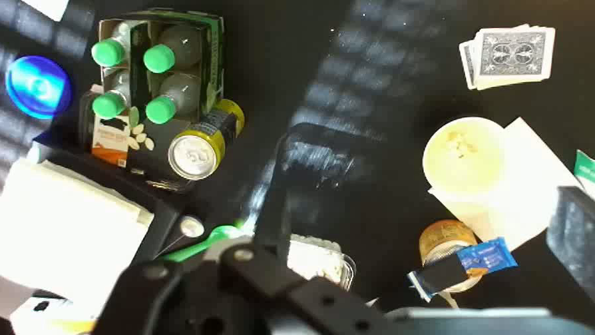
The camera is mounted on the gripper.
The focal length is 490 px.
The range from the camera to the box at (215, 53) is 61.2 cm.
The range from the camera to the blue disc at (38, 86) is 70.0 cm.
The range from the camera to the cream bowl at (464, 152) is 65.6 cm.
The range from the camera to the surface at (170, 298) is 10.3 cm.
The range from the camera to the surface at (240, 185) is 73.4 cm.
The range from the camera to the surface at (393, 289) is 77.7 cm.
